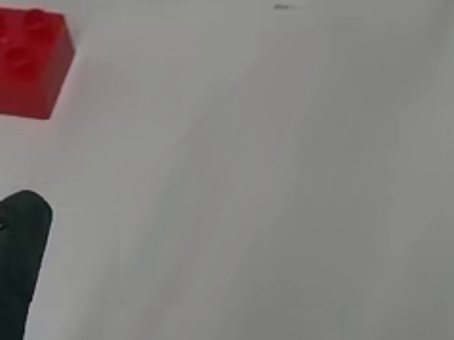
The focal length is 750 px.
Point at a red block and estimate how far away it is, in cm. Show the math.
Location: (8, 57)
Edge pixels: (3, 115), (17, 7)
Size in the image = √((17 − 3)² + (115 − 7)²) = 109 px
Real size ≈ 3.7 cm
Depth = focal length × real size ÷ size in the image = 750 × 3.7 ÷ 109 = 25.5 cm
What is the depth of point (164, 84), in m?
0.258
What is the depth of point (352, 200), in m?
0.229
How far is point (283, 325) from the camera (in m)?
0.207
